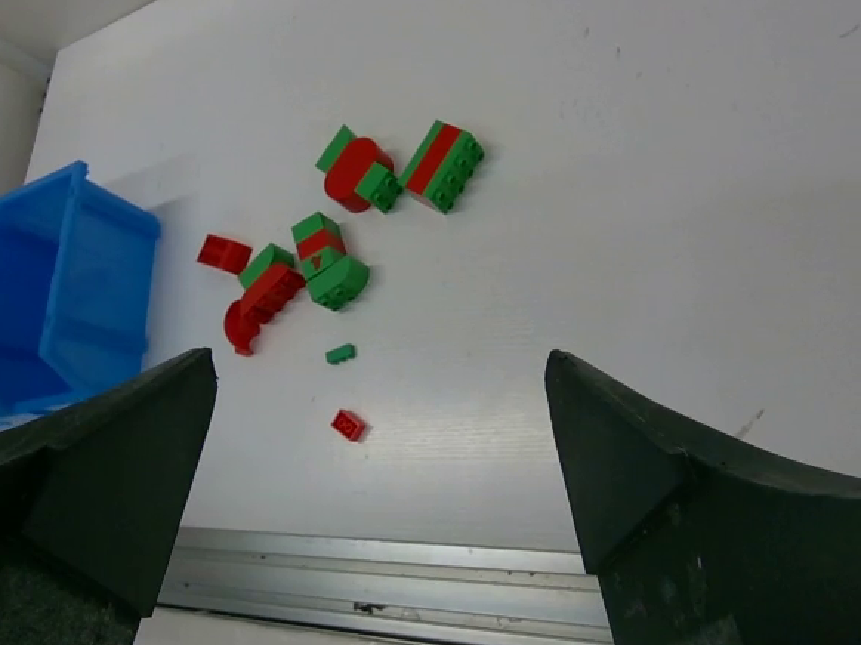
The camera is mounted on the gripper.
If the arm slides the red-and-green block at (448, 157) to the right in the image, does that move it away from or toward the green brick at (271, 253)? away from
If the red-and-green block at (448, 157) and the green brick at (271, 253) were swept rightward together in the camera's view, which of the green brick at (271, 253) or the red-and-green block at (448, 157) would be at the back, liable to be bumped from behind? the green brick
